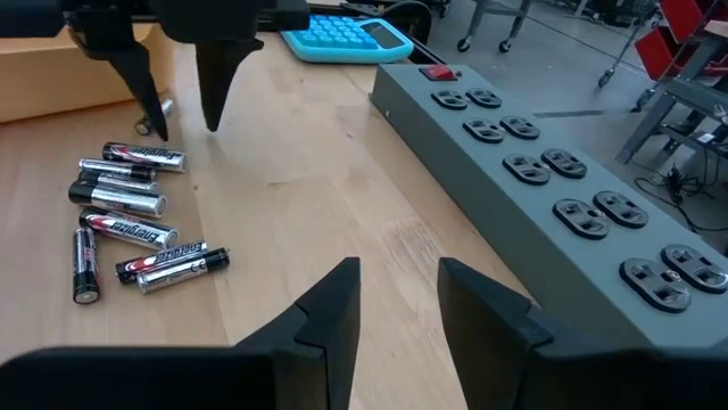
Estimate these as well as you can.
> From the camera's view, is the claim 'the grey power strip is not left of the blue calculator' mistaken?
no
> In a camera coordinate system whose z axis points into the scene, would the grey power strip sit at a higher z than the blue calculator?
no
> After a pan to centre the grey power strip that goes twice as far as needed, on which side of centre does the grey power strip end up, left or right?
left
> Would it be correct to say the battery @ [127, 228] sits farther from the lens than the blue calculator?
no
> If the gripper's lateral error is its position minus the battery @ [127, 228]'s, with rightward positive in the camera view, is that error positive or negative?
positive
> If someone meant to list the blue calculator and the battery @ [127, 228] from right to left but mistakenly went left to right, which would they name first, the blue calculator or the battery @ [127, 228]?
the battery
